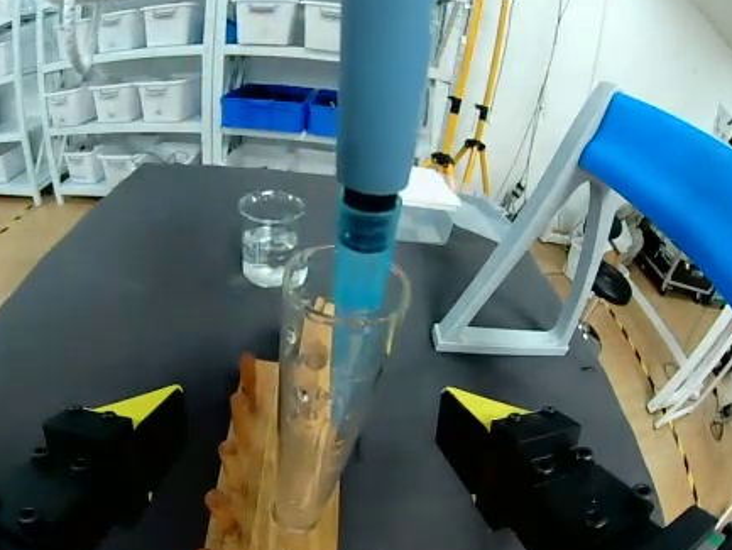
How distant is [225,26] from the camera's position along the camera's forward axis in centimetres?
127.7

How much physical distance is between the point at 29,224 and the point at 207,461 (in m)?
2.386

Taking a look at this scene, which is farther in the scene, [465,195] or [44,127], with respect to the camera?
[44,127]

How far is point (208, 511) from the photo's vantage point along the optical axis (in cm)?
17.6

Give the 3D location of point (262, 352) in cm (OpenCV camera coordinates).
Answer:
(-8.8, 6.8, 29.6)

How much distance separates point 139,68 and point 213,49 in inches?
34.04

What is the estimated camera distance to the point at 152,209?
446 millimetres

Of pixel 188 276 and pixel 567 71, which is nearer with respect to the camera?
pixel 188 276

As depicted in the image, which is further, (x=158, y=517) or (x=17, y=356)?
(x=17, y=356)

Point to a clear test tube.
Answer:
[318, 398]

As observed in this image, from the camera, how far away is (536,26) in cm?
173.4

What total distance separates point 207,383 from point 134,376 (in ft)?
0.212

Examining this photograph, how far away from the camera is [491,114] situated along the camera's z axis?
6.931 feet

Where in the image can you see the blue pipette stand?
(715, 227)

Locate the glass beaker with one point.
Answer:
(273, 237)

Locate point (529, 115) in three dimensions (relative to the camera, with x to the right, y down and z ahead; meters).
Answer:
(1.171, -1.072, 2.114)

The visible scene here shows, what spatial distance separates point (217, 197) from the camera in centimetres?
50.1

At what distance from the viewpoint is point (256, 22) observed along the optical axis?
49.29 inches

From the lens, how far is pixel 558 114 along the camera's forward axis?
211.7cm

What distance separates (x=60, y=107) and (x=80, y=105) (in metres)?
0.148
